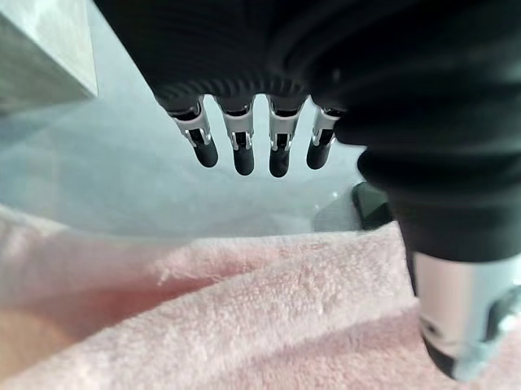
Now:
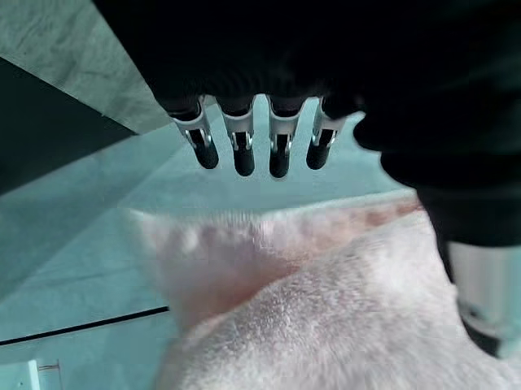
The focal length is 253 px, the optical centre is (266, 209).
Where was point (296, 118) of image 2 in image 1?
on the gripper
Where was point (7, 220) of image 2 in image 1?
out of view
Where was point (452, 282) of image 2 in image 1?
on the gripper
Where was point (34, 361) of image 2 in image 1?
out of view
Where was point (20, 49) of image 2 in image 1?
out of view
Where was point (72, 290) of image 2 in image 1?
out of view
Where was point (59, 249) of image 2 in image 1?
out of view
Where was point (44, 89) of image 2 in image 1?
out of view
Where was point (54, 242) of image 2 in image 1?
out of view
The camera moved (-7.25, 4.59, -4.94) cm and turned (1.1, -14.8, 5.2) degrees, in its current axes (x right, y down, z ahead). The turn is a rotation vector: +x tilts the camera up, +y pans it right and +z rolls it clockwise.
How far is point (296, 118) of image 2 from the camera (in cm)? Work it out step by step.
Match in image 1: it moves with the camera, so can't triangulate
Depth ≈ 13.4 cm
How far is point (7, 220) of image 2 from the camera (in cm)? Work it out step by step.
Match in image 1: out of view, so can't triangulate
Depth ≈ 38.6 cm
